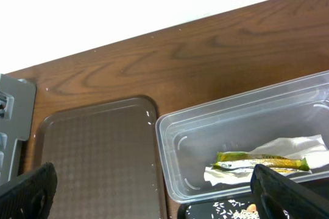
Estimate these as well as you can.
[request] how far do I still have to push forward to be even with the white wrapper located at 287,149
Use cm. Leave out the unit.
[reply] 19.1
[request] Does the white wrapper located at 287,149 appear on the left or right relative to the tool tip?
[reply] right
